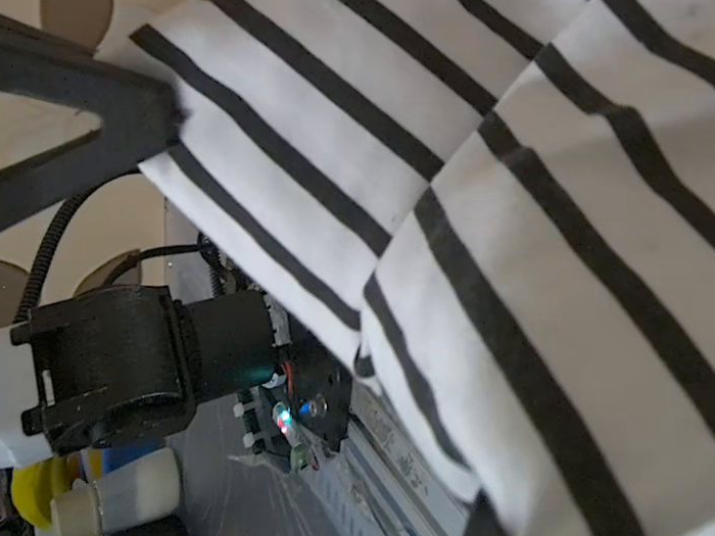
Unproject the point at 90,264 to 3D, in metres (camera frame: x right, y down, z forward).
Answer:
(-0.266, -0.013, 0.810)

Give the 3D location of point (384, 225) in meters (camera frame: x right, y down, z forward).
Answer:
(0.006, -0.009, 0.143)

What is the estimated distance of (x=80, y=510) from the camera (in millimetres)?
848

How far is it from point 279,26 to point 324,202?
1.69 inches

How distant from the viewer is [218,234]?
0.17 metres

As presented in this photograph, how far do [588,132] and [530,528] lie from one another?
60 mm

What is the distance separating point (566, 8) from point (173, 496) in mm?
827

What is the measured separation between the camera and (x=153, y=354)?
470 millimetres

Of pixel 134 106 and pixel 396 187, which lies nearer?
pixel 396 187

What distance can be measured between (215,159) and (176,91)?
0.068ft

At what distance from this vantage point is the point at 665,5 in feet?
0.39

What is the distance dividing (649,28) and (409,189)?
5.8 cm

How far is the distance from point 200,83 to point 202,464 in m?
0.66

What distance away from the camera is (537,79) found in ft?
0.42

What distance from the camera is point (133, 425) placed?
0.46 metres

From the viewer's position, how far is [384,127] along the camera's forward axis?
14.7 centimetres

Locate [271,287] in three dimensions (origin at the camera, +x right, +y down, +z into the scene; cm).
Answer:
(-1.8, 0.3, 16.8)

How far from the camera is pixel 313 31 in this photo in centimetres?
15.8

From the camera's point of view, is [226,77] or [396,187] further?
[226,77]

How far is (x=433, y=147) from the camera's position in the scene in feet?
0.47
